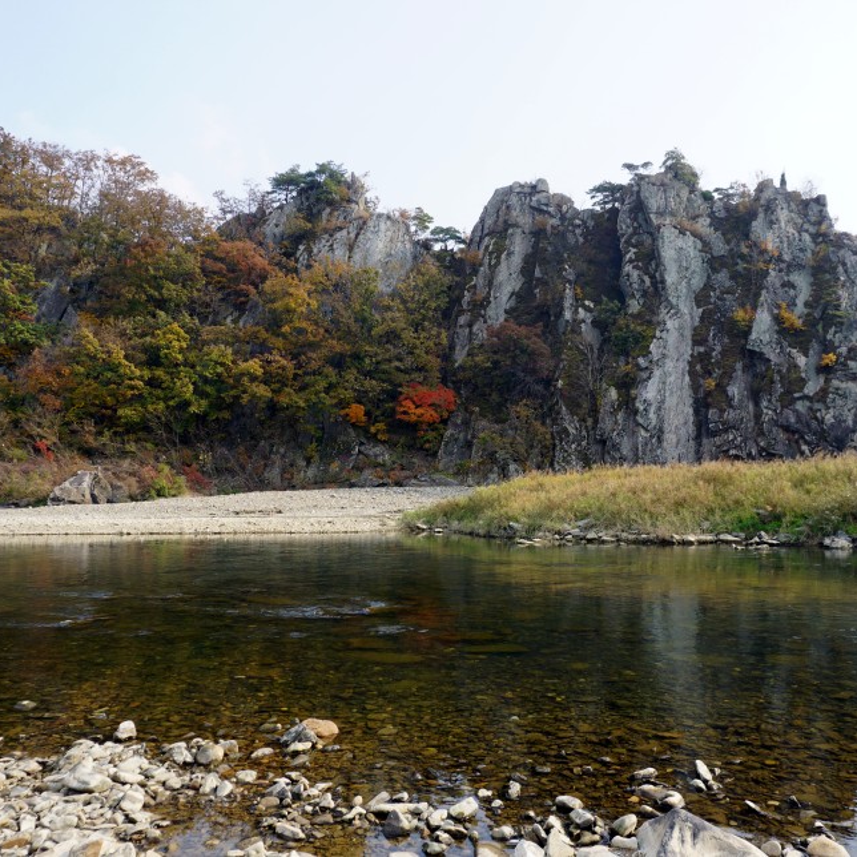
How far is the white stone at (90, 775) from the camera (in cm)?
442.2
